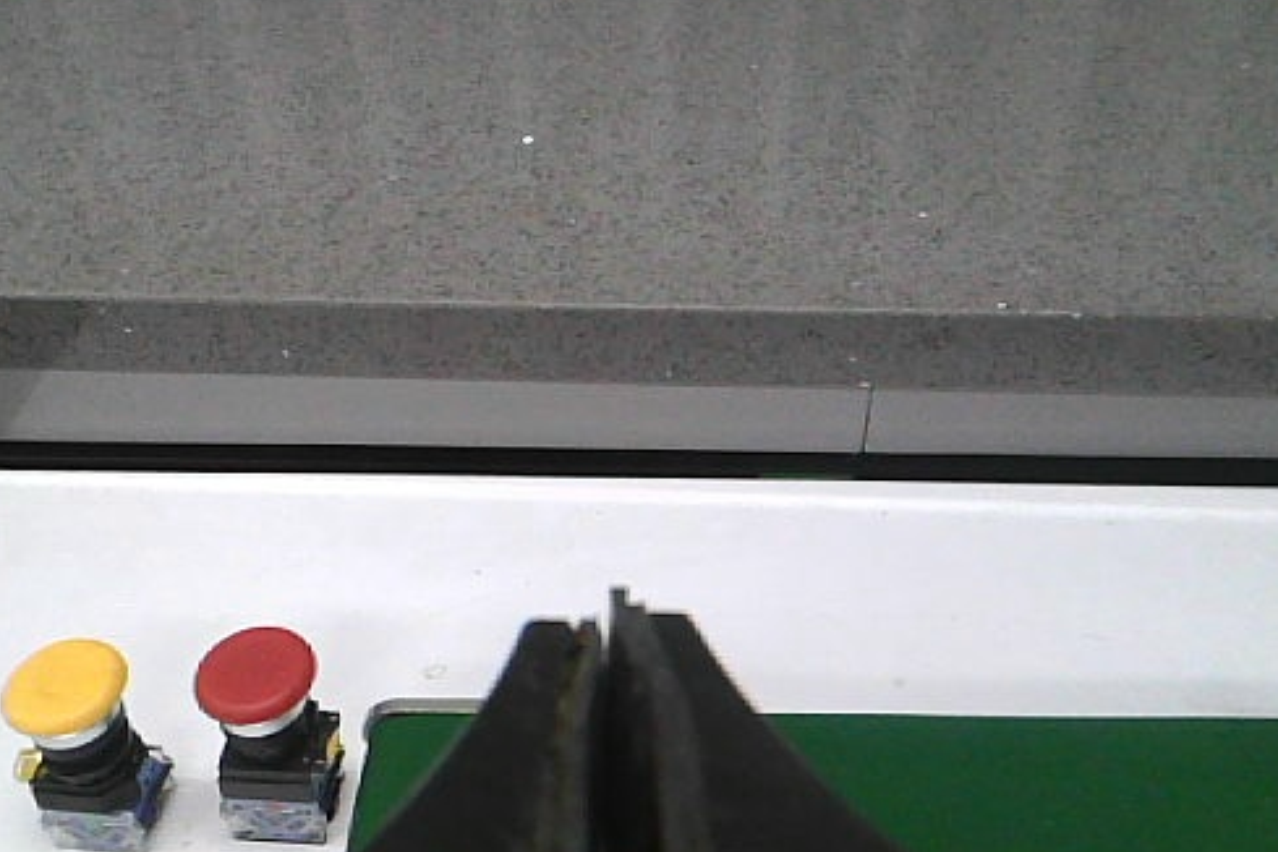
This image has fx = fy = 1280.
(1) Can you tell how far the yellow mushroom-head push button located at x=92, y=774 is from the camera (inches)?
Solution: 16.8 in
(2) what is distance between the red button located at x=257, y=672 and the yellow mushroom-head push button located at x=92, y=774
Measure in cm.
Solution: 6.7 cm
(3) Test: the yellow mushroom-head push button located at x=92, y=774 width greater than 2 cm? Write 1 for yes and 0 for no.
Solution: 1
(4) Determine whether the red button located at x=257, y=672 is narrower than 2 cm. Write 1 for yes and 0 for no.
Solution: 0
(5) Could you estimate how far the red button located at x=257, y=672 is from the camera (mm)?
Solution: 418 mm
